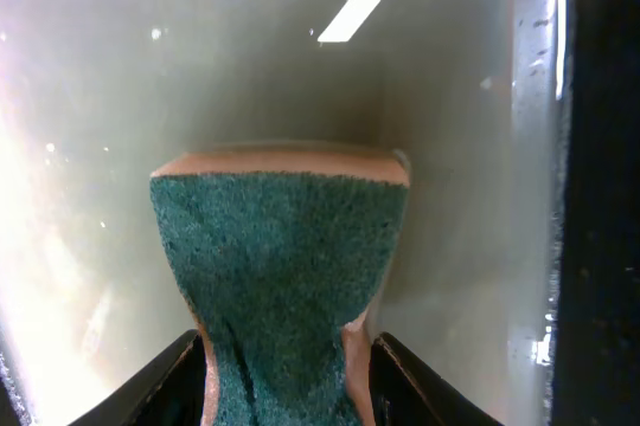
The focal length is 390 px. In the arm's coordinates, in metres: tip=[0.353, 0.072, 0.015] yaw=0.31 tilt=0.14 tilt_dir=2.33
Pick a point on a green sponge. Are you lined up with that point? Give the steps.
Green sponge: at (280, 238)
Where the gripper would land: (284, 352)
Offset right in the picture ≈ -0.001 m
Offset up in the picture ≈ 0.034 m
Picture right, in the arm's axes = (cos(yaw), sin(yaw)) = (cos(0.31), sin(0.31)) = (0.952, 0.305)
Picture up, in the arm's axes = (-sin(yaw), cos(yaw)) = (-0.305, 0.952)
Move = offset right × picture right + offset up × picture up = -0.001 × (0.952, 0.305) + 0.034 × (-0.305, 0.952) = (-0.011, 0.032) m
Target = tip + move = (0.353, 0.072) + (-0.011, 0.032) = (0.342, 0.104) m
Distance to move = √((-0.011)² + 0.032²) = 0.034 m
Lined up (within 0.02 m)? 0.034 ≥ 0.02, so no
